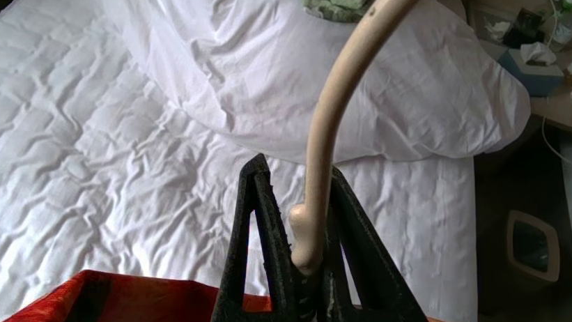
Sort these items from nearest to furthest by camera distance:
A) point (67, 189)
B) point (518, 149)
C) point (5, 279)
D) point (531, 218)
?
point (5, 279) < point (67, 189) < point (531, 218) < point (518, 149)

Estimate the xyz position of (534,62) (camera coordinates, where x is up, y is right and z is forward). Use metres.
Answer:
(0.299, 0.755, 1.434)

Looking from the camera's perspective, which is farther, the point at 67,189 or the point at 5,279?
the point at 67,189

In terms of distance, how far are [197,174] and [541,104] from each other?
1150 mm

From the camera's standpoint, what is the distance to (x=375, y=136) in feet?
3.053

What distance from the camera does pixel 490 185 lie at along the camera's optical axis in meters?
1.755

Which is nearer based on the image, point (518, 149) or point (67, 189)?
point (67, 189)

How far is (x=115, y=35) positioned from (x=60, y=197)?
0.452m

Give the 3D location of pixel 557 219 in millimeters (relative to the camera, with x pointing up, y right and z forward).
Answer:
(-189, 869, 1484)

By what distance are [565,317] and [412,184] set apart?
94.5 cm

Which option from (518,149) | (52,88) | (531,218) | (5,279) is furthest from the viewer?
(518,149)

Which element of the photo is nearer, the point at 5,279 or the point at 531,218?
the point at 5,279

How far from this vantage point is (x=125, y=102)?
94.9 cm

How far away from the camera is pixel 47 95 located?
907 millimetres

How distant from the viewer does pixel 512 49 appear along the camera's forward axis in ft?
4.990

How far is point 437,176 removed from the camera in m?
1.038

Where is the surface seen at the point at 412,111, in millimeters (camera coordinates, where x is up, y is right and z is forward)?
(99, 253, 930)

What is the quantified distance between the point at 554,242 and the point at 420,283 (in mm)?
771

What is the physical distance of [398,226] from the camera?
0.924 metres

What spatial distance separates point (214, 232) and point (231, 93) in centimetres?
27.5

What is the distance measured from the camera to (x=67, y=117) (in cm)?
88.8

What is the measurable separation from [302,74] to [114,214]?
433mm

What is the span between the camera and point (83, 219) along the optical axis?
768mm
